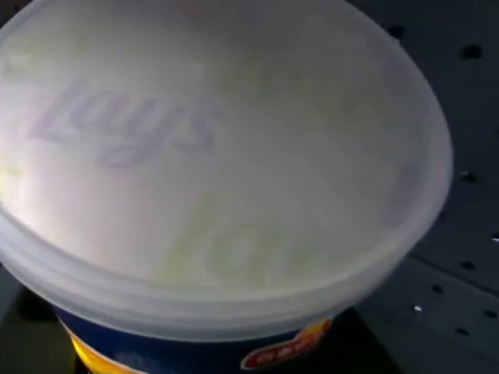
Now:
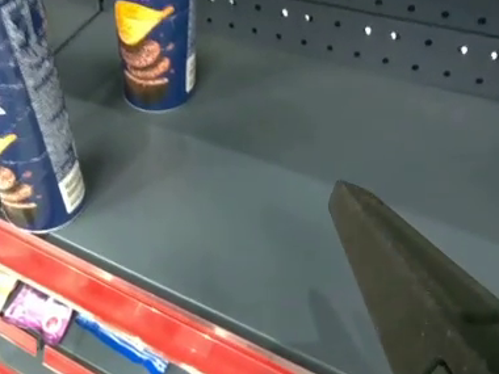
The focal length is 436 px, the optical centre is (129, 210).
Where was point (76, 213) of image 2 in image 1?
out of view
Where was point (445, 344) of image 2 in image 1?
on the gripper
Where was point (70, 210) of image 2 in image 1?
out of view
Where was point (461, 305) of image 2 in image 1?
on the gripper
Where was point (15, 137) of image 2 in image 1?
out of view
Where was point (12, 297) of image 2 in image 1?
out of view
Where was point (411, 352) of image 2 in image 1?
on the gripper
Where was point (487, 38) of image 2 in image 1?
out of view
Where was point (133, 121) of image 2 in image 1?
out of view
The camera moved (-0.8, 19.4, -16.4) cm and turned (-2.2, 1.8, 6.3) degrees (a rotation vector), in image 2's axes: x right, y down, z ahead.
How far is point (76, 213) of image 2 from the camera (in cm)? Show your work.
In image 1: out of view, so can't triangulate
Depth by eye: about 31.8 cm
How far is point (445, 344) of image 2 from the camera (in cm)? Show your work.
In image 1: it moves with the camera, so can't triangulate
Depth by eye: about 7.7 cm
